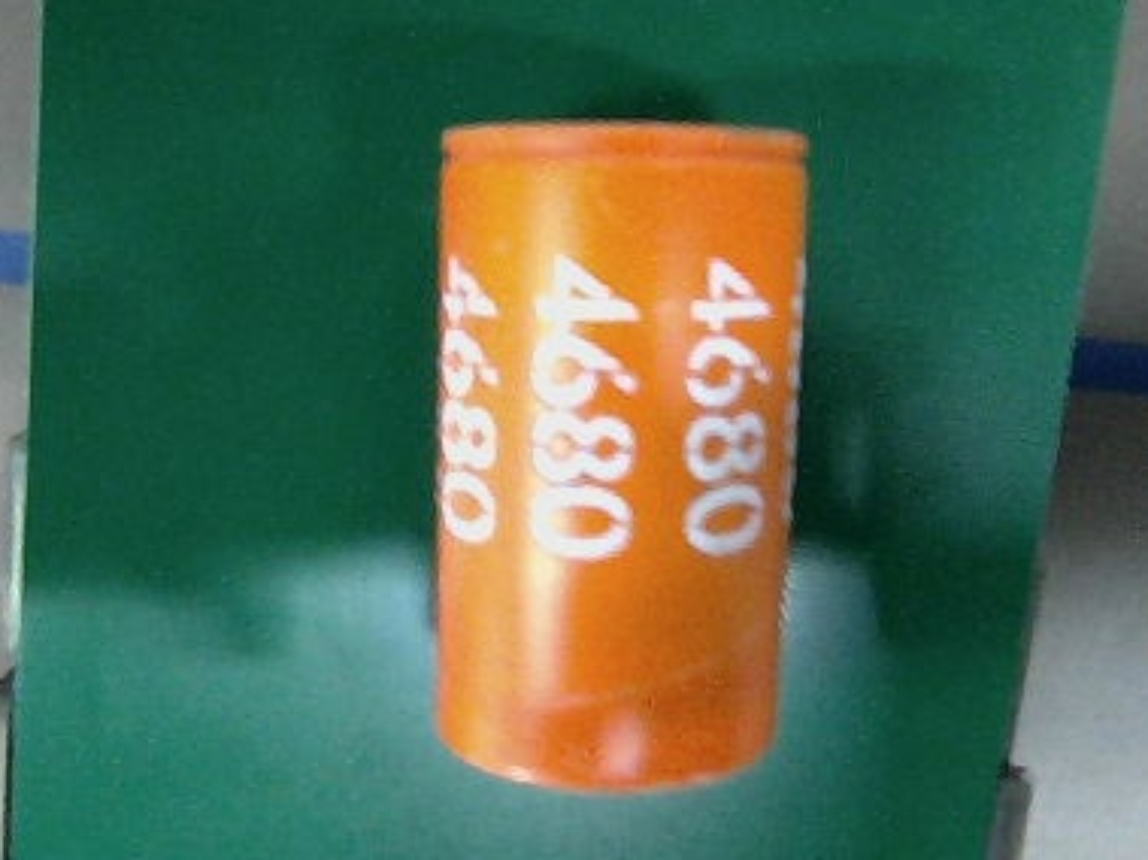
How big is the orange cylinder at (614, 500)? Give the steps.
Real span ≈ 7.9 cm
Opposite edges: (606, 789), (626, 126)
Span in the image = √((626 - 606)² + (789 - 126)²) = 663 px
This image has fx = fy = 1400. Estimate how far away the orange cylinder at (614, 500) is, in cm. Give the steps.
Distance from the camera = focal length · real span / span in the image = 1400 · 7.9 / 663 = 16.7 cm
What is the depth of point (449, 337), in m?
0.177
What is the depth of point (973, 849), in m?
0.217
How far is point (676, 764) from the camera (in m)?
0.171
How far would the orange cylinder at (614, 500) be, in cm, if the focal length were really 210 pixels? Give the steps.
Distance from the camera = focal length · real span / span in the image = 210 · 7.9 / 663 = 2.5 cm
